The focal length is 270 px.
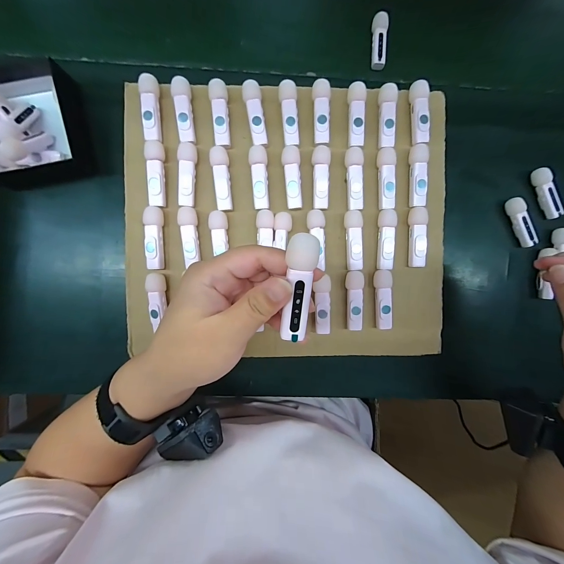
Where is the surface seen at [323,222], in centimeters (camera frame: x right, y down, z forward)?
(4.4, -6.3, 28.9)

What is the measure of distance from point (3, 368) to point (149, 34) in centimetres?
45.1

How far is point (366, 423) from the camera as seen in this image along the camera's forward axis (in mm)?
420

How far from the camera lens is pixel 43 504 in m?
0.206

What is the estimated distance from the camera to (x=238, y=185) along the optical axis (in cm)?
29.6

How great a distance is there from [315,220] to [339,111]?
0.122 meters

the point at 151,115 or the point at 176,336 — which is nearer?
the point at 176,336

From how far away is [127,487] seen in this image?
0.200 metres

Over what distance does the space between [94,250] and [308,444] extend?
0.331 meters

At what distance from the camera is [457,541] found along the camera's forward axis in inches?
8.64

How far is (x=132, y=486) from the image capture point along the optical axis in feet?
0.657

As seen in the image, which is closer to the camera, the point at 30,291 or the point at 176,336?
the point at 176,336

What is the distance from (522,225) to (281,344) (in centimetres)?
34.1

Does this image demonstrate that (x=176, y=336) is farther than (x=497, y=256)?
No

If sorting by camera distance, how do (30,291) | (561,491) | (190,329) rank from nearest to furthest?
(190,329), (561,491), (30,291)

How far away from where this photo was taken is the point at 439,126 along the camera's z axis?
1.005 ft

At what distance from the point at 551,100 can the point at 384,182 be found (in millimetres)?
295

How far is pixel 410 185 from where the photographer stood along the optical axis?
29.7cm

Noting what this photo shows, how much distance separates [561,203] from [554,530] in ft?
1.180

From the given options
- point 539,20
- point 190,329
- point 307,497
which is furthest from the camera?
point 539,20

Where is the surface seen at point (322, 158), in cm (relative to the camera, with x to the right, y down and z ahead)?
(4.2, -12.9, 28.3)

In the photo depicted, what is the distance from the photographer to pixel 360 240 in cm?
28.9

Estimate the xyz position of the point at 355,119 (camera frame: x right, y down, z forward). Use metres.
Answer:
(0.077, -0.170, 0.283)
